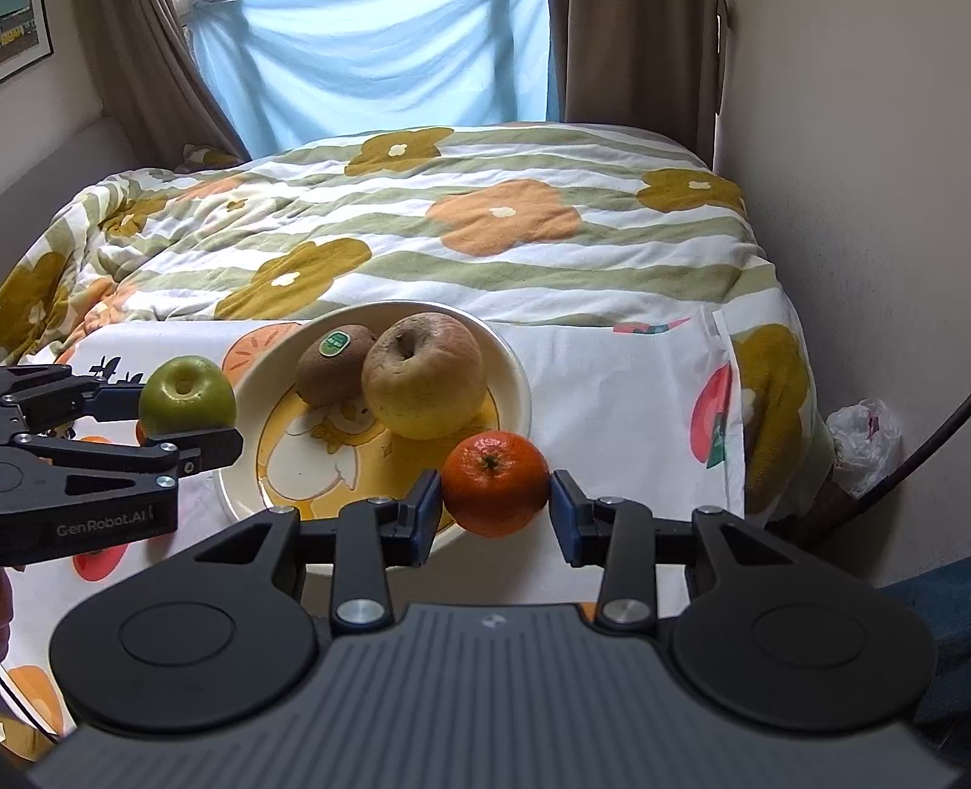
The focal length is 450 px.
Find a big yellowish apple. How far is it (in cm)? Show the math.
Pixel: (423, 374)
Opposite edges: (368, 405), (479, 349)
Size in the image = √((479 − 368)² + (405 − 349)²) = 124 px
Real size ≈ 6.8 cm
Depth = focal length × real size ÷ size in the image = 450 × 6.8 ÷ 124 = 24.7 cm
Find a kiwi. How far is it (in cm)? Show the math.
Pixel: (328, 368)
Opposite edges: (320, 406), (343, 325)
Size in the image = √((343 − 320)² + (406 − 325)²) = 84 px
Real size ≈ 5.6 cm
Depth = focal length × real size ÷ size in the image = 450 × 5.6 ÷ 84 = 30.0 cm
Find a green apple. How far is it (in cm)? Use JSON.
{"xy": [187, 396], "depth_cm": 16.8}
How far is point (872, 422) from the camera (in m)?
0.513
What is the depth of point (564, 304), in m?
0.620
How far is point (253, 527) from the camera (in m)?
0.081
